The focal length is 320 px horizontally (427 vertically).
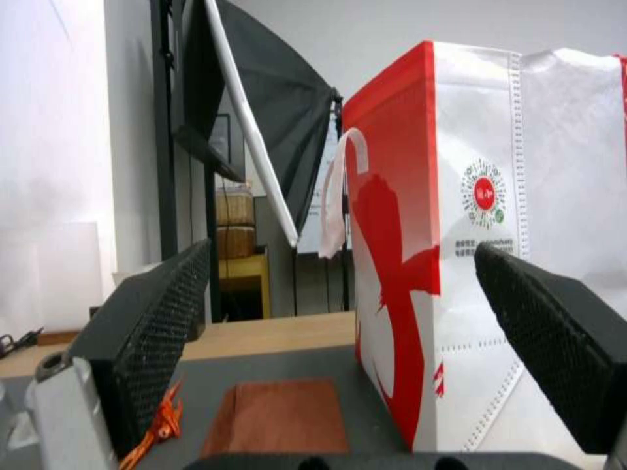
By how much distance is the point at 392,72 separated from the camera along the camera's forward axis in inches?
12.72

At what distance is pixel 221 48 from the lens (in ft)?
3.42

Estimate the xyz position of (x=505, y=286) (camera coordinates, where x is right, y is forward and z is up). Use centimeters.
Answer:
(6.5, 10.7, -1.3)

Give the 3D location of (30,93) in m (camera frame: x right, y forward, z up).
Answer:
(-0.831, 0.931, 0.314)

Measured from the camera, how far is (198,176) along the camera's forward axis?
1394mm

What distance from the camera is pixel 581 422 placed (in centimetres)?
8.1

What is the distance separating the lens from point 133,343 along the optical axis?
0.238 feet

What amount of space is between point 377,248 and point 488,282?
275 mm

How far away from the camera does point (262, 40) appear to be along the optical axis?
3.916ft

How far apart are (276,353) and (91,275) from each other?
2.114 feet

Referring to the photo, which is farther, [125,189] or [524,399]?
[125,189]

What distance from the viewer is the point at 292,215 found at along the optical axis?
50.31 inches

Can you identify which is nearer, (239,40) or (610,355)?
(610,355)

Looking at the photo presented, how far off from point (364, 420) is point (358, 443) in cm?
5.6

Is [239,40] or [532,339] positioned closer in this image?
[532,339]

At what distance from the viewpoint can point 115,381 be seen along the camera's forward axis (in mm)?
68

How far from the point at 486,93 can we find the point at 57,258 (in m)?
1.15
